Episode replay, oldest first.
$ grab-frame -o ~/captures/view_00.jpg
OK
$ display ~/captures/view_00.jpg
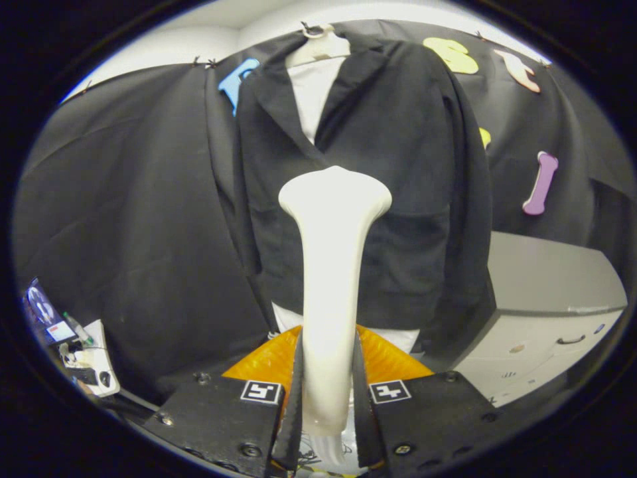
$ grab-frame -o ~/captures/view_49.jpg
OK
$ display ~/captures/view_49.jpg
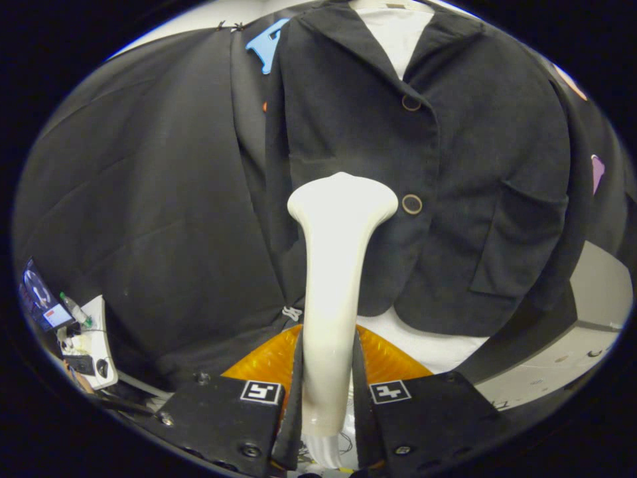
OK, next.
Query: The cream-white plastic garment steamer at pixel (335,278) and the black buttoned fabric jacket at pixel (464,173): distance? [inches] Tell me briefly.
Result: 6.7 inches or so.
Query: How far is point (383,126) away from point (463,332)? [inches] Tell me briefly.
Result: 12.3 inches
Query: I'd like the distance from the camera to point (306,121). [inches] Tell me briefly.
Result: Around 9.2 inches.
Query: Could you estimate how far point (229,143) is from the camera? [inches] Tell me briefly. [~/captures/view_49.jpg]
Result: 29.7 inches or so.
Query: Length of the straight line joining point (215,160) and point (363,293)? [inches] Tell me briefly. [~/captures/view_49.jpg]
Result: Straight line: 32.0 inches.
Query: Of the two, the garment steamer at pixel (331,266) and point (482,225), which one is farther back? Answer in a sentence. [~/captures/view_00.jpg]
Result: Point (482,225) is deeper.
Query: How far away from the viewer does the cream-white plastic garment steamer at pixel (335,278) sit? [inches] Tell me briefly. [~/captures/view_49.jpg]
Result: About 5.0 inches from the camera.
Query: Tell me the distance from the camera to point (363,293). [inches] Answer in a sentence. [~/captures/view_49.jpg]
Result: It's 10.6 inches away.
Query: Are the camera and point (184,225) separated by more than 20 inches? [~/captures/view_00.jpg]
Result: yep
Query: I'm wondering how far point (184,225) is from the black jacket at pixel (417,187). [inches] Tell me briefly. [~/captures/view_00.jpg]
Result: Straight line: 37.6 inches.
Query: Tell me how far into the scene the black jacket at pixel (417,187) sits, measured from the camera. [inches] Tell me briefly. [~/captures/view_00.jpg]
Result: 10.2 inches, roughly.
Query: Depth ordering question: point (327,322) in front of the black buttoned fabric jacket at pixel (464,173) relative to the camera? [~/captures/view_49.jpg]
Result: yep
